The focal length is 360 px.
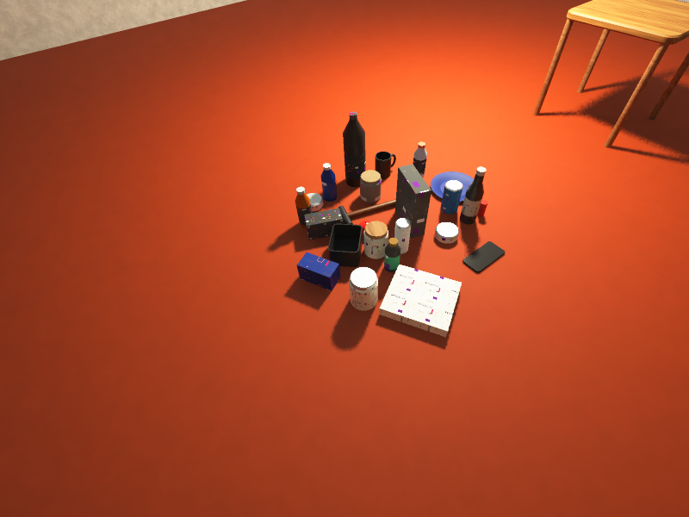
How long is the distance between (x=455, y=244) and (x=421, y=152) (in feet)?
1.419

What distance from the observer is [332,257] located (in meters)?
1.252

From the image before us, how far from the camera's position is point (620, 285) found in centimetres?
116.9

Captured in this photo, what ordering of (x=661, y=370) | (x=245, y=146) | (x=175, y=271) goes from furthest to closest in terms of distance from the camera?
(x=245, y=146)
(x=175, y=271)
(x=661, y=370)

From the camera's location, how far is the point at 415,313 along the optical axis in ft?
3.614

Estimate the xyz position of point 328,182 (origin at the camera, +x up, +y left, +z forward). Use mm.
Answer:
(303, 63, 1436)

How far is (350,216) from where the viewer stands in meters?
1.421

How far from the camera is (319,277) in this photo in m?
1.191

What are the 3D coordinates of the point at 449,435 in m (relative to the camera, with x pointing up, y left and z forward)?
(-0.445, -0.263, 0.909)

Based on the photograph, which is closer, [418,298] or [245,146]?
[418,298]

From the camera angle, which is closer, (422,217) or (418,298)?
(418,298)

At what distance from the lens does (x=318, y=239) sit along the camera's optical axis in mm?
1373

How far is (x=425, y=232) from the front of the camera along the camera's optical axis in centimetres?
137.0

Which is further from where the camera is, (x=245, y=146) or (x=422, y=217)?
(x=245, y=146)

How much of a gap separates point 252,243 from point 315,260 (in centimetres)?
31.3

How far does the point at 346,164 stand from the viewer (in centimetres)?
149.6

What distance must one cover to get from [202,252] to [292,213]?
379 millimetres

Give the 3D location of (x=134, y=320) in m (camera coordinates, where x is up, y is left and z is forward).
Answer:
(-0.201, 0.686, 1.183)

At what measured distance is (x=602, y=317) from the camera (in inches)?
43.26

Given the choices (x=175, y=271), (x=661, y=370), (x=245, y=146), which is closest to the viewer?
(x=661, y=370)

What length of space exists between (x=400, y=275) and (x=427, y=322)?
19.2cm

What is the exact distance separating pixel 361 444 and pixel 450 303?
481 mm

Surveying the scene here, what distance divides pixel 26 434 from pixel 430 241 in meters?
1.335
